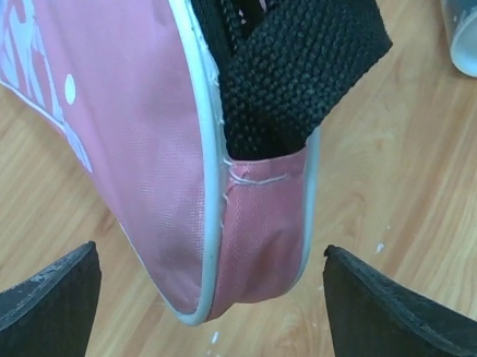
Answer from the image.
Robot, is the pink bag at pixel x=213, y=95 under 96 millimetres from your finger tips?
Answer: Yep.
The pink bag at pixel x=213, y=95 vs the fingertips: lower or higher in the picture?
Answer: Higher.
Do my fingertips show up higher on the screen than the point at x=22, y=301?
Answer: Yep.
